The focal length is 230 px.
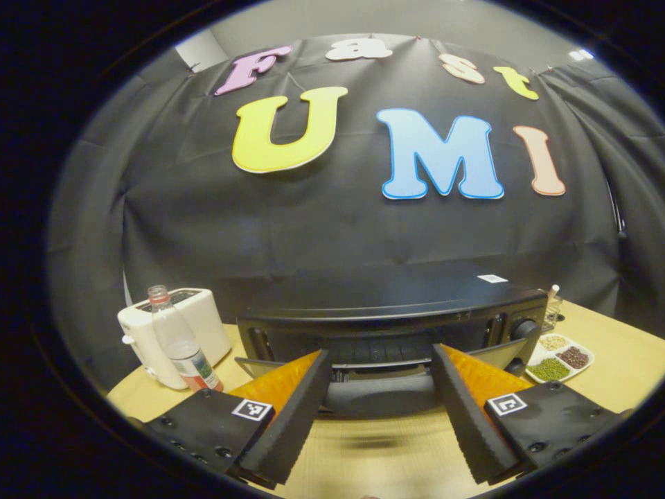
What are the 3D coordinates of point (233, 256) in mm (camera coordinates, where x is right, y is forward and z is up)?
(-272, 559, -18)

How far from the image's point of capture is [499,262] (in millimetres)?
479

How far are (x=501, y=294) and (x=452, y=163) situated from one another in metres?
0.464

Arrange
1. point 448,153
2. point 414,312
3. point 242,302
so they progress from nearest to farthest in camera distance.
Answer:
1. point 414,312
2. point 448,153
3. point 242,302

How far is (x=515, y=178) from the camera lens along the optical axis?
461mm

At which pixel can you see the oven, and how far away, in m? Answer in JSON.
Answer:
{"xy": [387, 326], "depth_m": 0.183}

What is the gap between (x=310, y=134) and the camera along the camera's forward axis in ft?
1.694

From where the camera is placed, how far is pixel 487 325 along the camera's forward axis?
172mm

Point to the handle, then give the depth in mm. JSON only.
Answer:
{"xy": [380, 395], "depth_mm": 125}

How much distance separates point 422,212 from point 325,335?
0.433m

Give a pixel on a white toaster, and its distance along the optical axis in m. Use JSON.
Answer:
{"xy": [197, 326], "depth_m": 0.338}

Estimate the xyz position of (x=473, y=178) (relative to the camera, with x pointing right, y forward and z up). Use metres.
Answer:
(0.370, 0.481, 0.225)

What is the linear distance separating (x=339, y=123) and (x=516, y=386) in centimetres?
65.7

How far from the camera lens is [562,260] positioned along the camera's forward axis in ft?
1.446

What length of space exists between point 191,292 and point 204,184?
13.66 inches

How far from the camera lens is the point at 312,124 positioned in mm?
515

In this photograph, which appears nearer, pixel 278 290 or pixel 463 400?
pixel 463 400

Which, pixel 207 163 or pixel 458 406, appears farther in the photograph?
pixel 207 163

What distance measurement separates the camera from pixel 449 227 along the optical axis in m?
0.497

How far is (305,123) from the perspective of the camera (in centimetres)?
52.5
